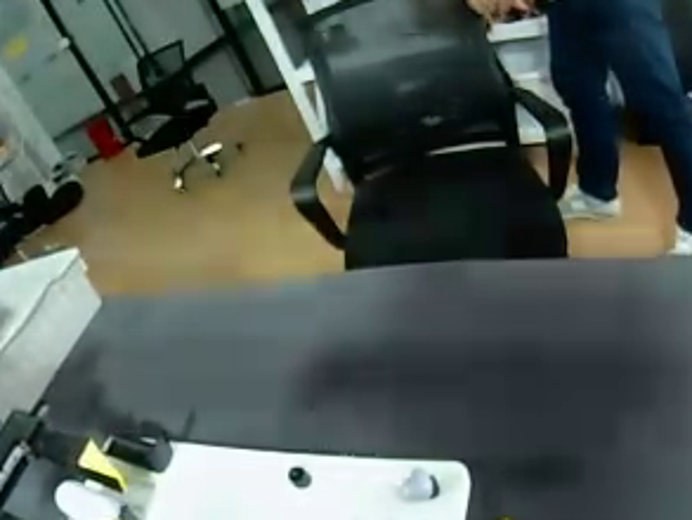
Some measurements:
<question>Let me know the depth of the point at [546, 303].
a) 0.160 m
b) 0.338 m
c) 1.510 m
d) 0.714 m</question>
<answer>b</answer>
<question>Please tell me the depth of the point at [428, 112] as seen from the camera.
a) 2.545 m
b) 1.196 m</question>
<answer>b</answer>
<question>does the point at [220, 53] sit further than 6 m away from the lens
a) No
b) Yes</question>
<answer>a</answer>
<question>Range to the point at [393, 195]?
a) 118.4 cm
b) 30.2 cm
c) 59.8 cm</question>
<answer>a</answer>
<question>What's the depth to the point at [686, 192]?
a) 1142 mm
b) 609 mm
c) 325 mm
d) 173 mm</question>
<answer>a</answer>
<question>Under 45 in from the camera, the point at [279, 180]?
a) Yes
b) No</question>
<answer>b</answer>
